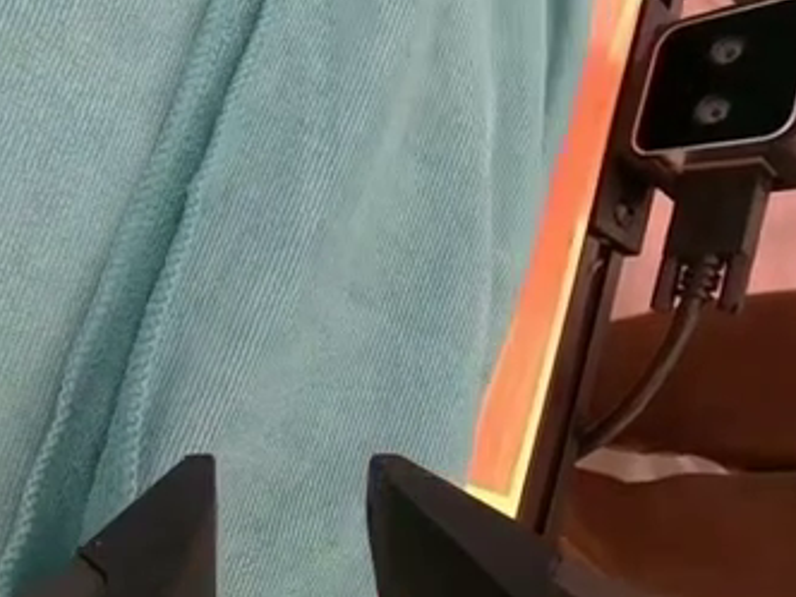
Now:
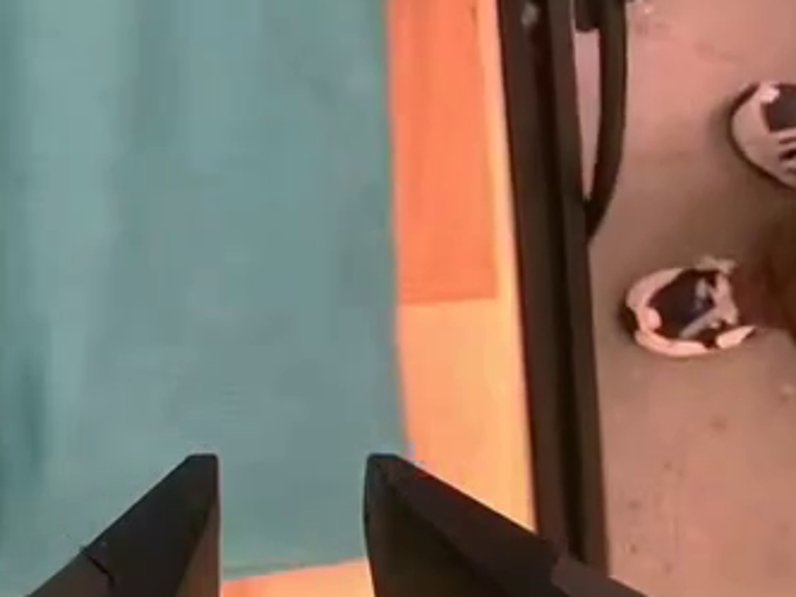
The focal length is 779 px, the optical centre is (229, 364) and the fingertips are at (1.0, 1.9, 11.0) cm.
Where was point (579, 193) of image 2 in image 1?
[582, 425]
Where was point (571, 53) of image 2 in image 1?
[608, 312]
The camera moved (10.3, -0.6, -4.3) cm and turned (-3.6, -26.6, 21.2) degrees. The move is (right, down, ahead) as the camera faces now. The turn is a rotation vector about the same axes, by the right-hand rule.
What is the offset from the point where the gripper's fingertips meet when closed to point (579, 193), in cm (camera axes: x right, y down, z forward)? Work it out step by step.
In image 1: (582, 425)
Lens distortion: small
With the camera's turn undone = (582, 425) rotated by (3.6, 26.6, -21.2) degrees = (1168, 114)
Disparity in x = 1168 - 579 = 589 px
Pixels from centre = 1168 - 229 = 939 px
Depth = (focal length * move right - pixels from centre * move ahead) / disparity = (779 * 10.3 - 939 * (-4.3)) / 589 = (8023.7 - (-4037.7)) / 589 = 12061.4 / 589 = 20.5 cm
Right of the camera = (x - centre x) * depth / focal length = (579 - 229) * 20.5 / 779 = 9.2 cm
Down from the camera = (y - centre y) * depth / focal length = (193 - 364) * 20.5 / 779 = -4.5 cm
From the fingertips = (right, down, depth) - fingertips = (9.2, -4.5, 20.5) - (1.0, 1.9, 11.0) = (8.2, -6.4, 9.5) cm
If I closed now, would that point be between the fingertips? no
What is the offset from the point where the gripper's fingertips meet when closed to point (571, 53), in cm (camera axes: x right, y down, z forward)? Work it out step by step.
In image 1: (608, 312)
Lens distortion: small
With the camera's turn undone = (608, 312) rotated by (3.6, 26.6, -21.2) degrees = (1155, -59)
Disparity in x = 1155 - 571 = 584 px
Pixels from centre = 1155 - 229 = 926 px
Depth = (focal length * move right - pixels from centre * move ahead) / disparity = (779 * 10.3 - 926 * (-4.3)) / 584 = (8023.7 - (-3981.8)) / 584 = 12005.5 / 584 = 20.6 cm
Right of the camera ~ 9.1 cm
Down from the camera ~ -8.3 cm
From the fingertips = (right, down, depth) - fingertips = (9.1, -8.3, 20.6) - (1.0, 1.9, 11.0) = (8.1, -10.2, 9.6) cm
If I closed now, would that point be between the fingertips? no
